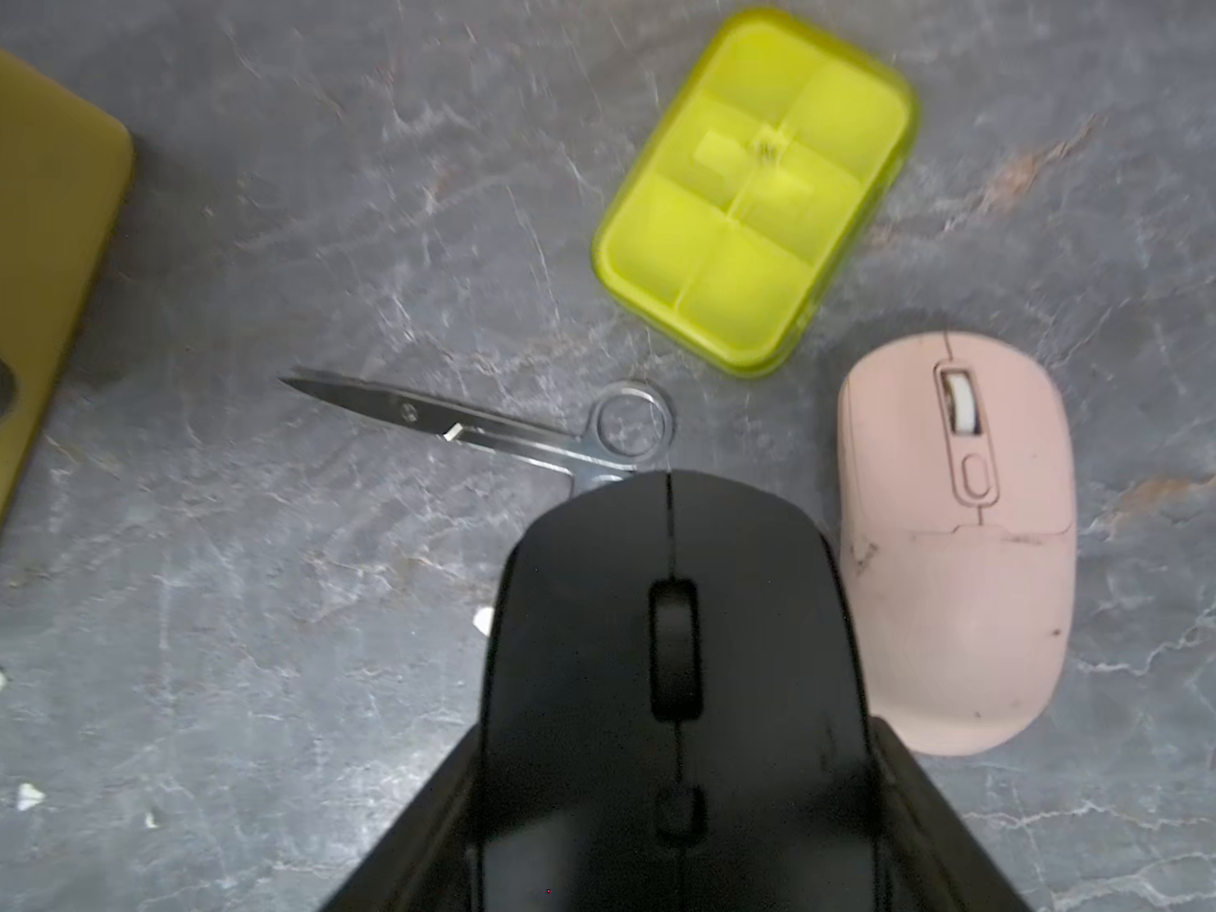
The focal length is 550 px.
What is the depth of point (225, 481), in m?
0.199
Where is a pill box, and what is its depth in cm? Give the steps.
Pixel: (755, 190)
Edge pixels: (667, 333), (843, 41)
Apparent size = √((843 − 667)² + (333 − 41)²) = 341 px
True size ≈ 9.8 cm
Distance = focal length × true size ÷ apparent size = 550 × 9.8 ÷ 341 = 15.8 cm
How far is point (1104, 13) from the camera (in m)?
0.178
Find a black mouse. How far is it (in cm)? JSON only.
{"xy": [669, 564], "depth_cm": 8.2}
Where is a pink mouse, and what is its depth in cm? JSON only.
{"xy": [960, 549], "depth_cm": 13.5}
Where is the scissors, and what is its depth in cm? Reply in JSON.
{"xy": [467, 432], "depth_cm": 19.0}
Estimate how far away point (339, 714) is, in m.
0.185
